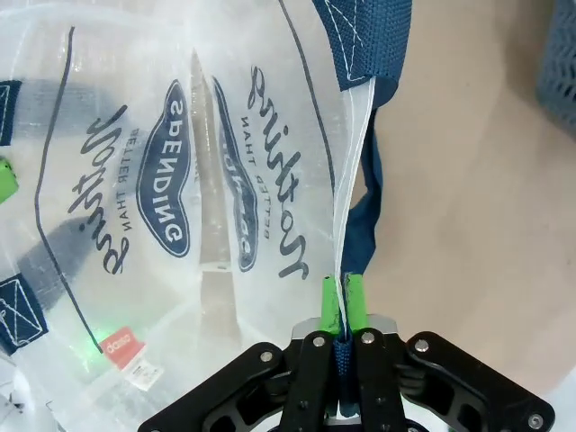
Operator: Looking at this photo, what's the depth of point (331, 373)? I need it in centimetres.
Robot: It's roughly 8.5 cm from the lens.
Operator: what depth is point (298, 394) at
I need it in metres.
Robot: 0.073 m.
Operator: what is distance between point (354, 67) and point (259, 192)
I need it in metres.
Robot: About 0.093 m.
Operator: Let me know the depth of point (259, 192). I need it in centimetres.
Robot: 16.3 cm.
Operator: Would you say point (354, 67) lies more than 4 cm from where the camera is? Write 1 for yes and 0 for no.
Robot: 1
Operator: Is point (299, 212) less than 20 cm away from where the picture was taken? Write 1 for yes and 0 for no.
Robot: 1
